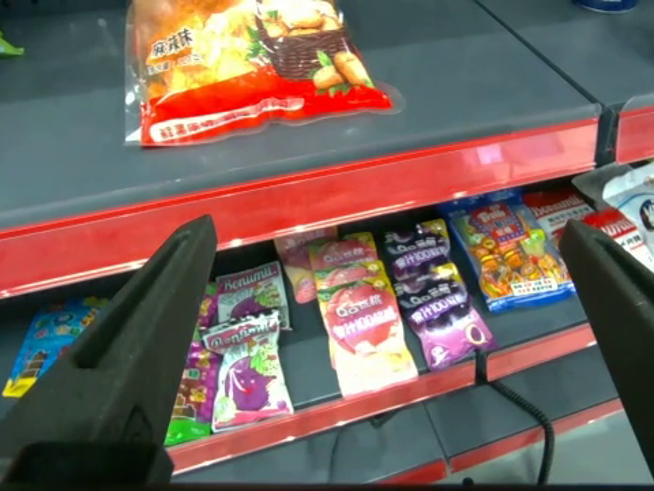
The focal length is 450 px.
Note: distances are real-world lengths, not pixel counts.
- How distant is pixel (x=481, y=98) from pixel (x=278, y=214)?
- 7.3 in
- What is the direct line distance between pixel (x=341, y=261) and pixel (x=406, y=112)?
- 16.9 in
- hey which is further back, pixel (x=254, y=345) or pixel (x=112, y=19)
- Pixel (x=254, y=345)
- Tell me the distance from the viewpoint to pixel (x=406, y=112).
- 13.3 in
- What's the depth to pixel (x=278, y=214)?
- 11.9 in
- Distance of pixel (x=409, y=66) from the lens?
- 15.1 in
